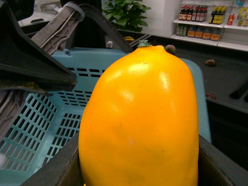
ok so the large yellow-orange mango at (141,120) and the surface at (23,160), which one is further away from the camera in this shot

surface at (23,160)

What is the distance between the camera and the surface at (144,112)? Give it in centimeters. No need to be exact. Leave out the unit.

6

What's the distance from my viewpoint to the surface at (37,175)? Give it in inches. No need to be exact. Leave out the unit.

2

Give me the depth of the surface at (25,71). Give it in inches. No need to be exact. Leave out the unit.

5

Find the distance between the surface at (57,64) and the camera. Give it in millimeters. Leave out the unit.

145

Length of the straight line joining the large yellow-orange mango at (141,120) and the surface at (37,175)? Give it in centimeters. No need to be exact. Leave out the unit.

4

